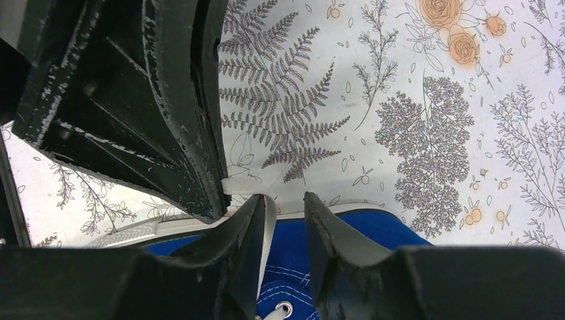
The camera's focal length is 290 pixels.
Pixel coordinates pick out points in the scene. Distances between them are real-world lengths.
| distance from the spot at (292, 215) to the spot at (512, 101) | 0.22 m |
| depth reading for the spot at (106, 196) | 0.19 m |
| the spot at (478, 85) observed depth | 0.24 m |
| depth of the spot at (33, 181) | 0.19 m |
